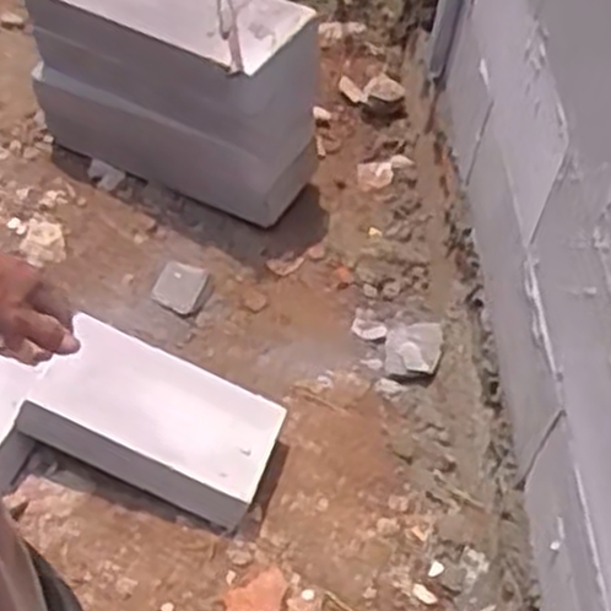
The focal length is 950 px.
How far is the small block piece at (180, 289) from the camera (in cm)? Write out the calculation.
Edge pixels: (200, 267), (177, 314)
Real size: about 10.3 cm
Size in pixels = sqrt((200 - 177)^2 + (314 - 267)^2) = 52 px
Distance from the camera = focal length * real size / size in pixels = 950 * 10.3 / 52 = 188.2 cm
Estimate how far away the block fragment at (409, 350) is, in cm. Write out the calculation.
Edge pixels: (384, 350), (441, 350)
Real size: about 10.7 cm
Size in pixels = 441 - 384 = 57 px
Distance from the camera = focal length * real size / size in pixels = 950 * 10.7 / 57 = 178.3 cm
